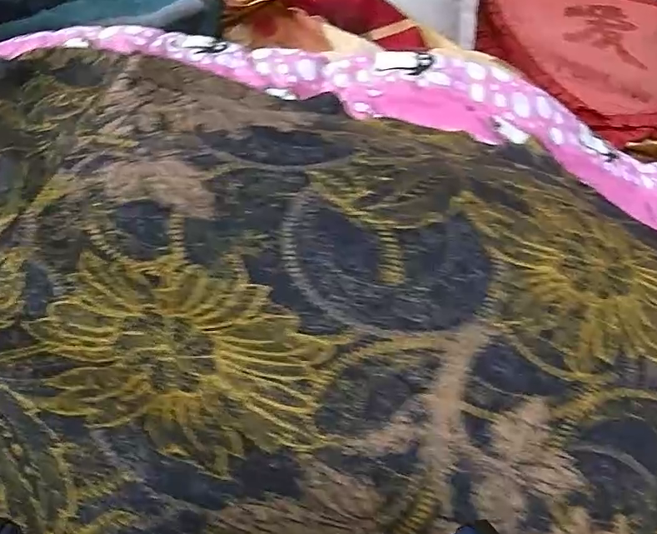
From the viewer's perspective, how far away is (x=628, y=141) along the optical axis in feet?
1.829

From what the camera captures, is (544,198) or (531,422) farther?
(544,198)

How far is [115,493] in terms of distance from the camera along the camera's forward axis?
0.444ft

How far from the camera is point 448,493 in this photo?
0.155 metres

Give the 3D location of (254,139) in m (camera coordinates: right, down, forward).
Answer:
(-0.029, -0.054, 0.209)

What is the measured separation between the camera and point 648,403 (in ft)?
0.572

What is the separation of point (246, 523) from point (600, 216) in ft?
0.654

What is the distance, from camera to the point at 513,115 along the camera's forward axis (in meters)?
0.389

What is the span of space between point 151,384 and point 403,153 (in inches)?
5.44

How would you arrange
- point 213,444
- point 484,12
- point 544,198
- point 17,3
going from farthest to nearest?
1. point 484,12
2. point 17,3
3. point 544,198
4. point 213,444

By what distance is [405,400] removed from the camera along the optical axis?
17.0 cm

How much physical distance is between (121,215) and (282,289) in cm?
7.0

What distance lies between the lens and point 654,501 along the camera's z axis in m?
0.156

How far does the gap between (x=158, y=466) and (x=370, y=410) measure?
72mm

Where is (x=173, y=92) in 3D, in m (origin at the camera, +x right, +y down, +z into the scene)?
(-0.070, -0.087, 0.229)

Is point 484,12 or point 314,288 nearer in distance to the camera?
point 314,288

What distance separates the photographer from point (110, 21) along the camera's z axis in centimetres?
45.3

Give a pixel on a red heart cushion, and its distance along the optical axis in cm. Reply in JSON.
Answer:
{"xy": [599, 34], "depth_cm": 59.2}
